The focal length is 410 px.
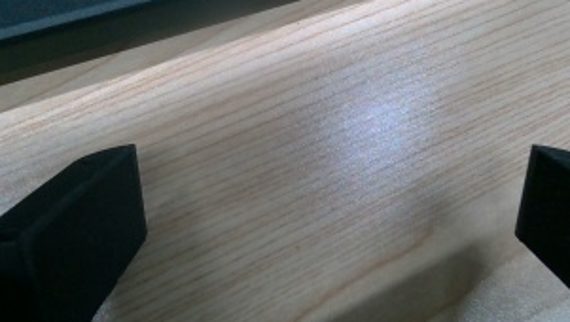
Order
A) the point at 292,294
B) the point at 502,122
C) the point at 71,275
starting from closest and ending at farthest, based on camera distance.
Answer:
1. the point at 71,275
2. the point at 292,294
3. the point at 502,122

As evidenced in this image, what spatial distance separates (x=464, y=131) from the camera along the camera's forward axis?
5.73 inches

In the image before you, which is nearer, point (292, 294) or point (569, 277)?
point (569, 277)

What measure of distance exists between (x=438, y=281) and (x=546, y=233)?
4.1cm

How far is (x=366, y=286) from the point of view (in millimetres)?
120

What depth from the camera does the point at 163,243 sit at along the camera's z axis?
4.70 inches

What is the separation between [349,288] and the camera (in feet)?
0.391

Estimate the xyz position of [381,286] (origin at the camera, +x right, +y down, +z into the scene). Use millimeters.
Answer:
(28, 36, 120)

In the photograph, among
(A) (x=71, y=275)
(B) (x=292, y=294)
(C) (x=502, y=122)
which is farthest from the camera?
(C) (x=502, y=122)

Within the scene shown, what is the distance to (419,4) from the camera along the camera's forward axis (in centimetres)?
17.0

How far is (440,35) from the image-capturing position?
0.539ft

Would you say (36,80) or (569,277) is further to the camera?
(36,80)

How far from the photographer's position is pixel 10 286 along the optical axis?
6.2 centimetres

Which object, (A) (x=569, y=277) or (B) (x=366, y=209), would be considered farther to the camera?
(B) (x=366, y=209)

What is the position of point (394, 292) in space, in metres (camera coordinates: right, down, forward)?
(0.032, 0.038, 0.120)

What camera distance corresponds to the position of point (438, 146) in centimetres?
14.2

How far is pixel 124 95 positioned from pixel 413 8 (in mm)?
120

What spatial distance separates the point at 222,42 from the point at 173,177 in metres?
0.056

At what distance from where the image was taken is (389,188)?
0.133m

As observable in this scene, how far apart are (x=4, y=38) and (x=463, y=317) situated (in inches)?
6.22

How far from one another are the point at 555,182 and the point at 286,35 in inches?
4.12

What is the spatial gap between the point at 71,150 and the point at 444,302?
12.1cm

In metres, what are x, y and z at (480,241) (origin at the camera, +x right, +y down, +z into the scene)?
(0.061, 0.025, 0.129)
